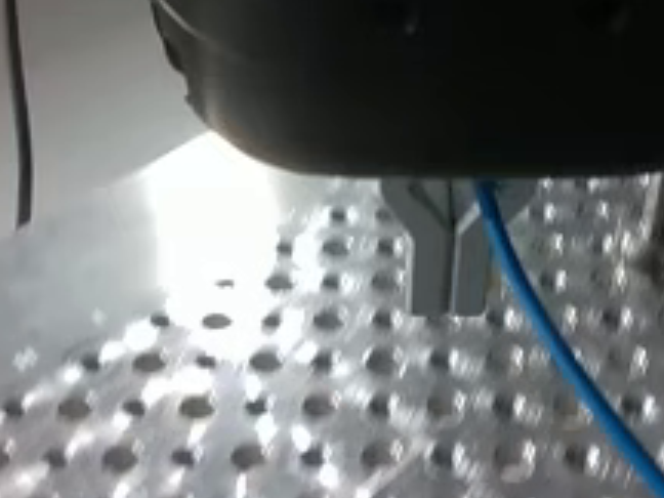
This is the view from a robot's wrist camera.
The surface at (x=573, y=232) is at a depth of 25.3 cm.
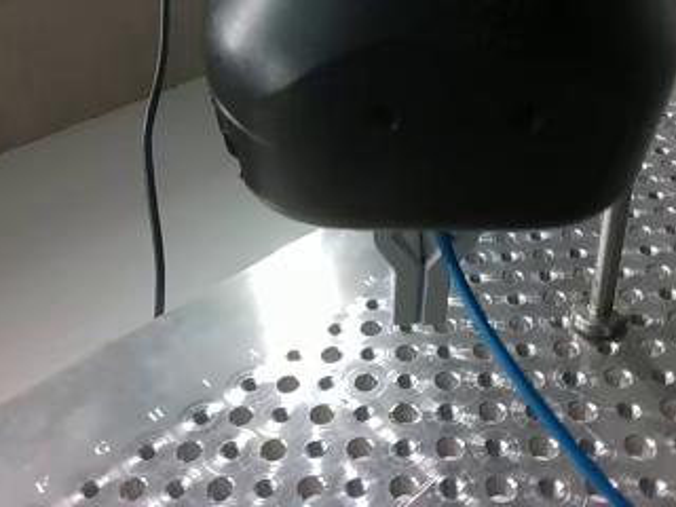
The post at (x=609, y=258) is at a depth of 21.2 cm.
